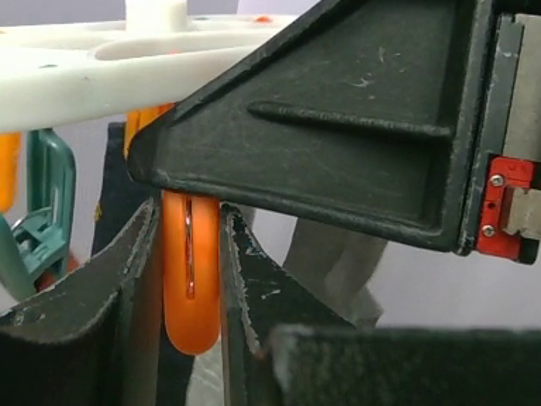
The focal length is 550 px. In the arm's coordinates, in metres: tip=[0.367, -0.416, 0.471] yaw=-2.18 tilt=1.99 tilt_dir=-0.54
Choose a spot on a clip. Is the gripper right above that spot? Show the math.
Clip: at (189, 289)
Where the gripper would land: (195, 217)
Gap right in the image ≈ 0.000 m
Gap up in the image ≈ -0.014 m
Image right, in the arm's axes = (cos(yaw), sin(yaw)) = (cos(-2.18), sin(-2.18)) = (-0.572, -0.820)
Image up, in the arm's axes = (-sin(yaw), cos(yaw)) = (0.820, -0.572)
Move = gap right × image right + gap up × image up = 0.000 × (-0.572, -0.820) + (-0.014) × (0.820, -0.572) = (-0.011, 0.008) m
Target = tip + move = (0.367, -0.416) + (-0.011, 0.008) = (0.356, -0.408) m
Distance to move = √((-0.011)² + 0.008²) = 0.014 m
Lined up (within 0.02 m)? 0.014 < 0.02, so yes
